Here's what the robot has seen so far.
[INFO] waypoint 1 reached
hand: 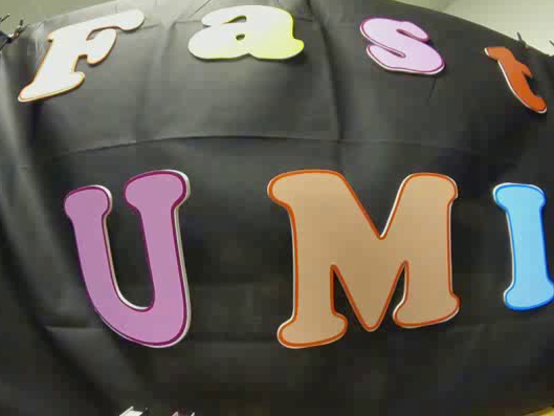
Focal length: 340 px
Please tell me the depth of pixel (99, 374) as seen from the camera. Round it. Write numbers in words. nineteen inches
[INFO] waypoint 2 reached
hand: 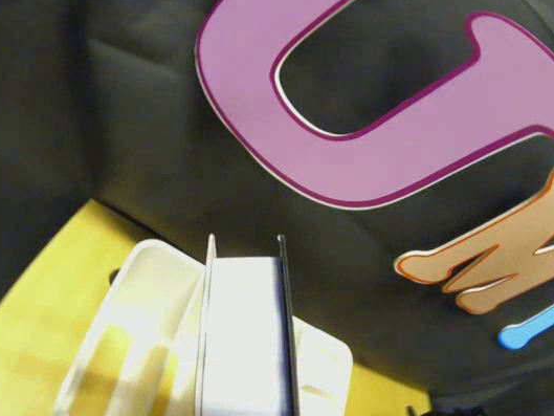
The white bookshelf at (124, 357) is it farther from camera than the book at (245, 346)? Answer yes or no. yes
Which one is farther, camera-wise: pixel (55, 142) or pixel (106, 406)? pixel (55, 142)
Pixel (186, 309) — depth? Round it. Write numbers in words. sixteen inches
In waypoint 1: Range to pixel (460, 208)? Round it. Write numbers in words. twenty-two inches
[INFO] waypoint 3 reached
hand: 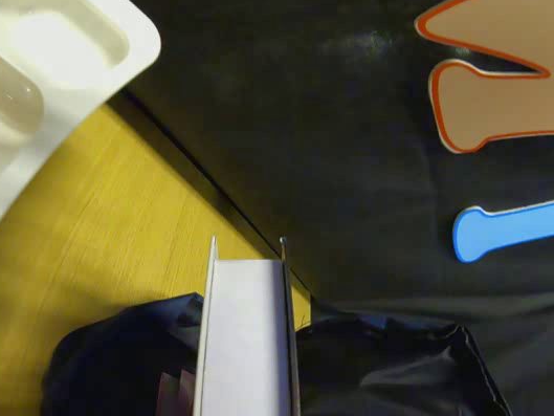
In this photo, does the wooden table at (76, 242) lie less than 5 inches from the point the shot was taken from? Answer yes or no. no
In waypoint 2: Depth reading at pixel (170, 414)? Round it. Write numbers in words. fourteen inches
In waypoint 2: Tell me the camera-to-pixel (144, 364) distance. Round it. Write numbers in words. fifteen inches
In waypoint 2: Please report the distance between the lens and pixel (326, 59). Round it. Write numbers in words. eleven inches
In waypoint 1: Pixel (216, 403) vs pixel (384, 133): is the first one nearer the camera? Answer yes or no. yes
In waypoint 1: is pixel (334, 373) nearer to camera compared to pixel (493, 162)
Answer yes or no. yes
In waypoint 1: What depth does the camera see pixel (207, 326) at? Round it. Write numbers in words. nineteen inches
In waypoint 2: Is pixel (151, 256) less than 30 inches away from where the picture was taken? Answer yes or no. yes
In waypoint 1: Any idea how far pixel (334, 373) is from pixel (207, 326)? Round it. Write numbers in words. nine inches
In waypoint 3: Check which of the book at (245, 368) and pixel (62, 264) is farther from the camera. pixel (62, 264)
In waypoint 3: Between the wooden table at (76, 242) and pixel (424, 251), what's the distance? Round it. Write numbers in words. twenty inches
